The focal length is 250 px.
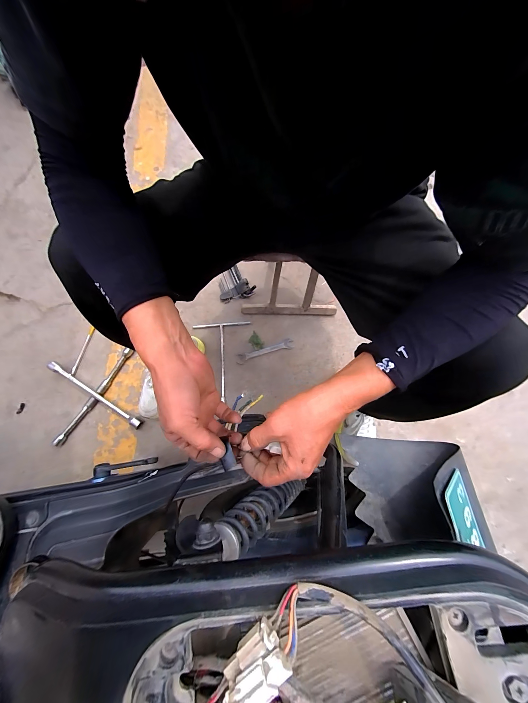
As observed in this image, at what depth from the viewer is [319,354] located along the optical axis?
0.78m

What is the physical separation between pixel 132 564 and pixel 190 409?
0.38 meters

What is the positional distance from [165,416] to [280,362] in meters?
0.57

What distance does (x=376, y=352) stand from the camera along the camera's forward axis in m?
0.26

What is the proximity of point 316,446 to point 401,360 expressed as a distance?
0.404 ft

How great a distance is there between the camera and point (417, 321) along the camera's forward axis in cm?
26.4

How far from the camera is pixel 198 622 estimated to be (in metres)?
0.17

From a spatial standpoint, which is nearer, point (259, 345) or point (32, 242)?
point (259, 345)

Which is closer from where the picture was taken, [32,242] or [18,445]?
[18,445]

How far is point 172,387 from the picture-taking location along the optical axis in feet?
0.81

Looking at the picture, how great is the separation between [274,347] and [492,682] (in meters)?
0.71

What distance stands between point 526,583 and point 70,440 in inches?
37.01

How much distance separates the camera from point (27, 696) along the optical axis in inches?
7.41

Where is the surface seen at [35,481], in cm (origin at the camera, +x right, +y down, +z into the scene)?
(-62.1, 35.4, 66.7)

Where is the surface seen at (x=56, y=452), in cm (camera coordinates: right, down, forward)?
(-60.5, 29.4, 71.5)

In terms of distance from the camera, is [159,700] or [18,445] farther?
[18,445]

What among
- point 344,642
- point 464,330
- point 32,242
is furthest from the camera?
point 32,242

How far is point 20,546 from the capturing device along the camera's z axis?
0.37 m

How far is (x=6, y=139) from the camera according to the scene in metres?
1.00

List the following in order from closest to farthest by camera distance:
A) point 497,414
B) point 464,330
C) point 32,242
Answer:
point 464,330 < point 497,414 < point 32,242

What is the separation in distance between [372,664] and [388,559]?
7.6 centimetres

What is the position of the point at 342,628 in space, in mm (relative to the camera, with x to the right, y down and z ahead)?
(59, 208, 184)

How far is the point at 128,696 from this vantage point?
0.16m
